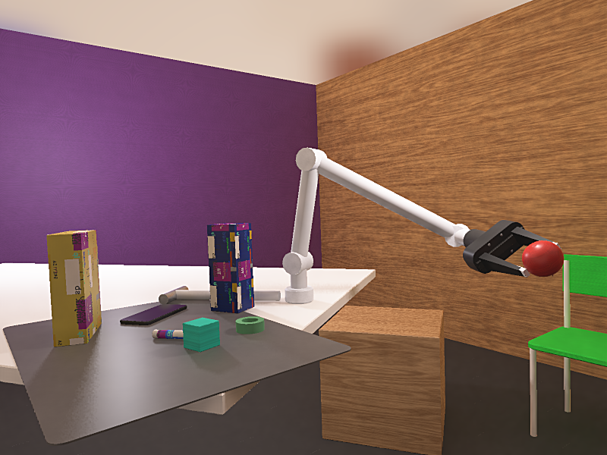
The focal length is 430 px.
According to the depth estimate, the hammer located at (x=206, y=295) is 1096 mm from the camera.
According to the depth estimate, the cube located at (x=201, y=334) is 707 mm from the camera.
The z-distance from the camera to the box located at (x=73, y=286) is 765 mm.
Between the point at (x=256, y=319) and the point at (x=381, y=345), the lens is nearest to the point at (x=256, y=319).
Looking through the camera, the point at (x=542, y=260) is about 765 mm away.
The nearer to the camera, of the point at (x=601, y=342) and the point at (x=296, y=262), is the point at (x=296, y=262).
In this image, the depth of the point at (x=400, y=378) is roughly 1997 mm.
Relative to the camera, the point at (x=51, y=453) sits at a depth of 2105 mm.
